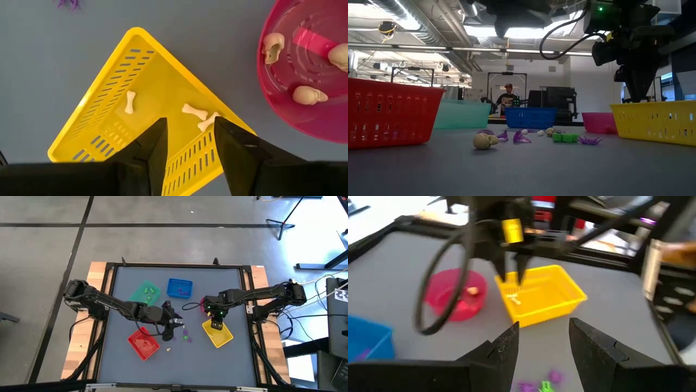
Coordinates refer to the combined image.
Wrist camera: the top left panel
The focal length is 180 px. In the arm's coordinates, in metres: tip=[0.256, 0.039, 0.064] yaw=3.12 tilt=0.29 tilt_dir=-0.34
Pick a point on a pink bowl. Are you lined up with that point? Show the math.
Pink bowl: pixel (326, 71)
Going straight down, the gripper lands at: (204, 99)
Offset right in the image ~ 0.094 m
Offset up in the image ~ 0.030 m
Image right, in the arm's axes = (cos(yaw), sin(yaw)) = (cos(3.12), sin(3.12)) = (-1.000, 0.022)
Image up, in the arm's axes = (-sin(yaw), cos(yaw)) = (-0.022, -1.000)
Move = offset right * image right + offset up * image up = 0.094 * (-1.000, 0.022) + 0.030 * (-0.022, -1.000) = (-0.095, -0.028) m
Target = tip + move = (0.256, 0.039) + (-0.095, -0.028) = (0.161, 0.011) m
Distance to move = sqrt((-0.095)**2 + (-0.028)**2) = 0.099 m
Lined up (within 0.02 m)? 0.099 >= 0.02, so no
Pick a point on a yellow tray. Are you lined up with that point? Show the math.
Yellow tray: pixel (98, 135)
Going straight down, the gripper lands at: (204, 99)
Offset right in the image ~ -0.118 m
Offset up in the image ~ -0.051 m
Image right, in the arm's axes = (cos(yaw), sin(yaw)) = (cos(3.12), sin(3.12)) = (-1.000, 0.022)
Image up, in the arm's axes = (-sin(yaw), cos(yaw)) = (-0.022, -1.000)
Move = offset right * image right + offset up * image up = -0.118 * (-1.000, 0.022) + (-0.051) * (-0.022, -1.000) = (0.119, 0.048) m
Target = tip + move = (0.256, 0.039) + (0.119, 0.048) = (0.375, 0.087) m
Distance to move = sqrt(0.119**2 + 0.048**2) = 0.128 m
Lined up (within 0.02 m)? 0.128 >= 0.02, so no
